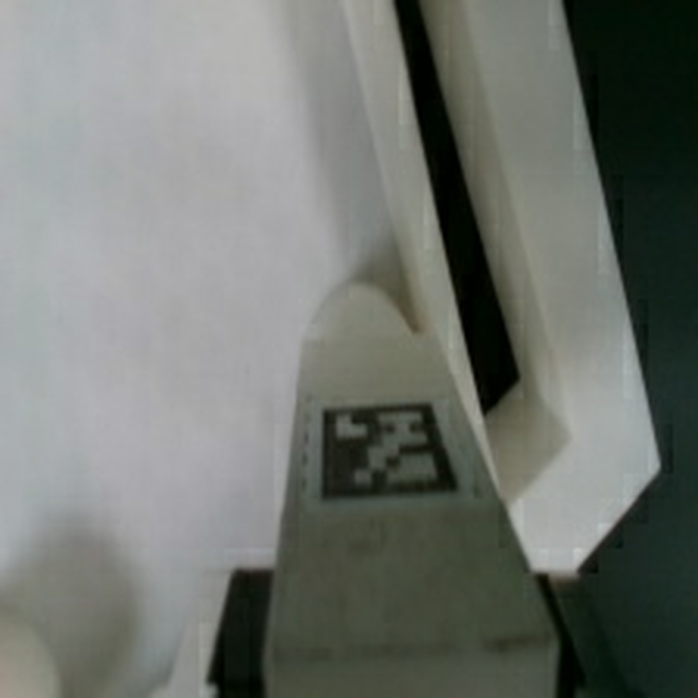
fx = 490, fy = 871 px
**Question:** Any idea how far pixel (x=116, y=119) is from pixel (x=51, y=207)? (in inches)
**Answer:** Just about 0.8 in.

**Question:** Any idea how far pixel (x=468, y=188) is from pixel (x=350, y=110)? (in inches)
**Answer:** Just about 1.3 in.

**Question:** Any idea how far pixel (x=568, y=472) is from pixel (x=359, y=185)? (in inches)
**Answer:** Just about 2.7 in.

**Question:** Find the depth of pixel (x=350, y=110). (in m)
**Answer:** It's about 0.131 m away.

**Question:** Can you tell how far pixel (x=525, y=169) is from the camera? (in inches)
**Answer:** The camera is 4.5 in from pixel (x=525, y=169).

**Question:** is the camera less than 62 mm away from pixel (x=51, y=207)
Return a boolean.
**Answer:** False

